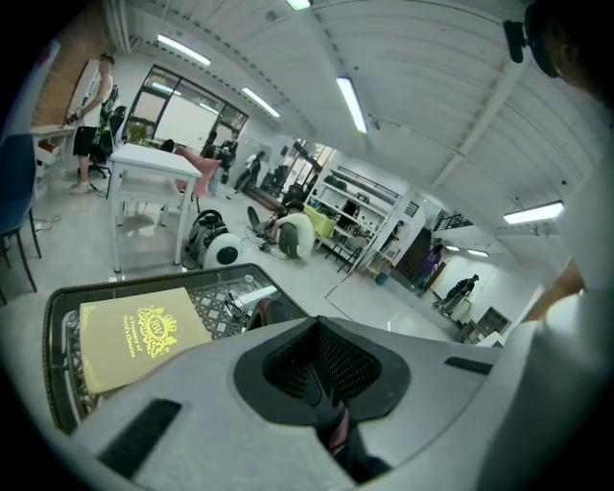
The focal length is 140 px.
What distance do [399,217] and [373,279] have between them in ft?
5.41

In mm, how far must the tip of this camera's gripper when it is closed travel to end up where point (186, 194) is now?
1161

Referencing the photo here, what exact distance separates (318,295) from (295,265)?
59.8cm

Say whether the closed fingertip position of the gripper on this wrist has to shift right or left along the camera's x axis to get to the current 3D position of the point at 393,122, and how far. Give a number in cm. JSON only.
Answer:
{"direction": "right", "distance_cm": 139.0}

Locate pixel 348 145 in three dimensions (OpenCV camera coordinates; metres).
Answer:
(1.021, -2.885, 3.578)

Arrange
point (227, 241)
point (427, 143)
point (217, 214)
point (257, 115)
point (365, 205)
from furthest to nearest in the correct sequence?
point (257, 115)
point (365, 205)
point (427, 143)
point (217, 214)
point (227, 241)

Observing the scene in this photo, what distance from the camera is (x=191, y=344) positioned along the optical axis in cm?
16.8

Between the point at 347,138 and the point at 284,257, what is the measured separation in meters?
3.50

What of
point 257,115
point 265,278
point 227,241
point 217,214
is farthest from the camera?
point 257,115

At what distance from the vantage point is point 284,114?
3.17 m

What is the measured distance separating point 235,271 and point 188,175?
2.690ft

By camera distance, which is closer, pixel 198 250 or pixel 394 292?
pixel 198 250

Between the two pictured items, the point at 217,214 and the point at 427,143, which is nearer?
the point at 217,214

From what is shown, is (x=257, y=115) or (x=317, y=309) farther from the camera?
(x=257, y=115)

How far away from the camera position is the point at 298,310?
1.456 ft

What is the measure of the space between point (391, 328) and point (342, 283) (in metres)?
1.07

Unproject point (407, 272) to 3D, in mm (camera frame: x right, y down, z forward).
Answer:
(3126, 882, 4274)

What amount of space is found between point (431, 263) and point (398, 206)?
99.09 inches

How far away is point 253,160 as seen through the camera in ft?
12.71

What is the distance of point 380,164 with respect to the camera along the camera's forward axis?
10.953 ft

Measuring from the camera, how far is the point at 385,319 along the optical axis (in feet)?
6.57

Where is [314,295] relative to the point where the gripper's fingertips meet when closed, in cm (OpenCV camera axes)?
(0.9, 56.1, 162.6)

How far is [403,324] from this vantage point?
2122 millimetres

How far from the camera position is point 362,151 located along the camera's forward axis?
10.845 ft

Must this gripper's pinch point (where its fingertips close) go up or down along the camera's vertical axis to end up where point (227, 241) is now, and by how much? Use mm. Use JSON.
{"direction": "up", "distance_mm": 93}

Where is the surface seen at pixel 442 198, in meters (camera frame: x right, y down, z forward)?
(3.151, -1.175, 2.721)

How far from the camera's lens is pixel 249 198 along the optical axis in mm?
4124
